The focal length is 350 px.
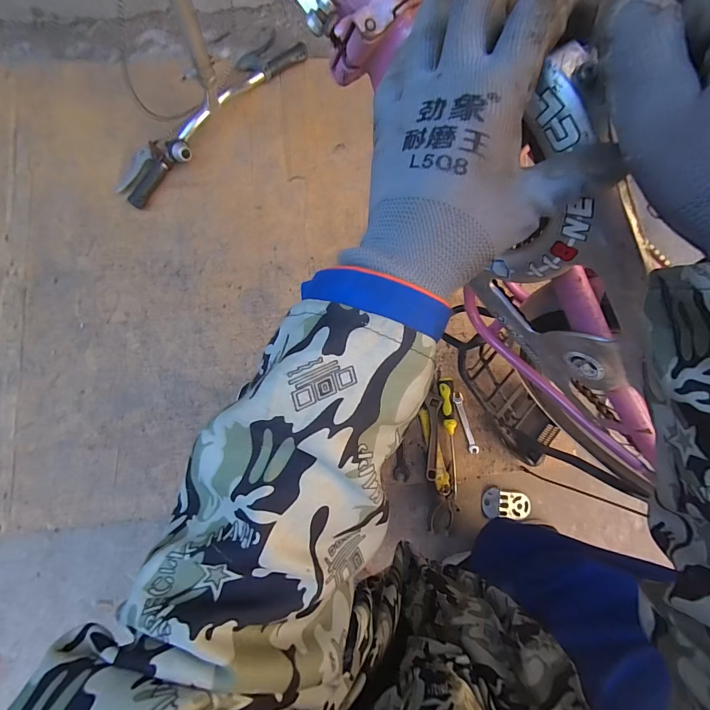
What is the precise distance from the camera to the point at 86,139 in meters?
0.734

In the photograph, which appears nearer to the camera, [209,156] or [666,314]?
[666,314]

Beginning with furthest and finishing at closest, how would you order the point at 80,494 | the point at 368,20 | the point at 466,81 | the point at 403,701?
1. the point at 80,494
2. the point at 403,701
3. the point at 368,20
4. the point at 466,81

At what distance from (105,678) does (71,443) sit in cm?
66.7

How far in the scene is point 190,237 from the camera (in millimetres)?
749

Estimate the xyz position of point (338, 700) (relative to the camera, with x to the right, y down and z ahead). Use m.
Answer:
(-0.015, 0.316, 0.328)

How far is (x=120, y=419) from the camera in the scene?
27.43 inches

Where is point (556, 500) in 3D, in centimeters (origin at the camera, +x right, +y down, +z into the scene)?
(44.4, 31.9, 79.2)

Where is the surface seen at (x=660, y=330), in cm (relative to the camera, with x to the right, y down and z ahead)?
(16.0, -1.3, 18.8)

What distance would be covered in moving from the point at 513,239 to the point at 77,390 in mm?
822

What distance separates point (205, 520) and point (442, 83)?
0.250 m

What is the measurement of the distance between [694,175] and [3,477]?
3.262 feet

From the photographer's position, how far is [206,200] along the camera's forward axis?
75.3 centimetres

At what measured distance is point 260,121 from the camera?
0.795 metres

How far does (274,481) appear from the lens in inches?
6.57

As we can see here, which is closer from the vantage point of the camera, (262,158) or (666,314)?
(666,314)

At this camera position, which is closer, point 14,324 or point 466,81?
point 466,81

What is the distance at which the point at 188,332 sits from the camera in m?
0.745

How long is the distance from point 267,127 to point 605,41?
81.5cm

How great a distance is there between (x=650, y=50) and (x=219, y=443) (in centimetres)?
24.9

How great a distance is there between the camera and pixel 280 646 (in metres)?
0.178

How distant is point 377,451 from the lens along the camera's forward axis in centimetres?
17.6

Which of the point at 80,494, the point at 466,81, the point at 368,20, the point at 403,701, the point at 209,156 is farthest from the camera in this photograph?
the point at 209,156
